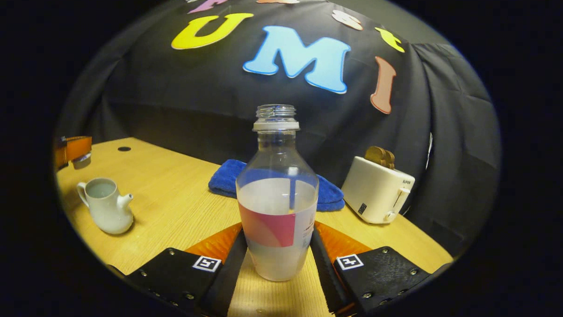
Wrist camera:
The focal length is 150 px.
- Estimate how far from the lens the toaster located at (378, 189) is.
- Approximately 29 centimetres.
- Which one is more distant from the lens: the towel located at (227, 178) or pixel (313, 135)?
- The farther one is pixel (313, 135).
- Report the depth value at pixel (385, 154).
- Close to 34 centimetres.
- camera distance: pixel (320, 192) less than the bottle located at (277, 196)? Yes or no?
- no
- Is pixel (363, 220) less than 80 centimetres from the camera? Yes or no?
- yes
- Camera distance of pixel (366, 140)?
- Somewhere near 52 centimetres.
